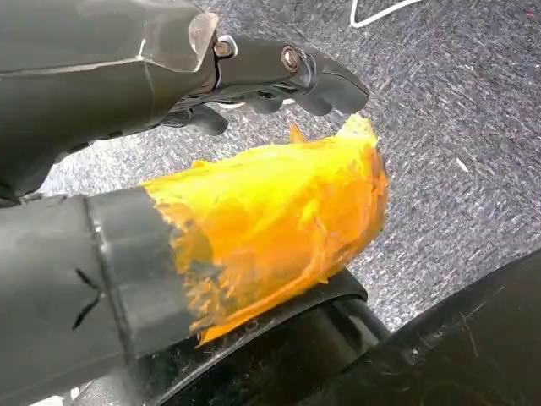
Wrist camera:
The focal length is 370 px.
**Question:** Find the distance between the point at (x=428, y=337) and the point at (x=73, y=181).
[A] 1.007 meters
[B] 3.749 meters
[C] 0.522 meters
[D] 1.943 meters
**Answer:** A

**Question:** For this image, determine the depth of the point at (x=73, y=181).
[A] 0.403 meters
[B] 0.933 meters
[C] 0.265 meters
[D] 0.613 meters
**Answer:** B

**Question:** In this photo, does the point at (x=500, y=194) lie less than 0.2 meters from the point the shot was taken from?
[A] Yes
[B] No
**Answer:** B

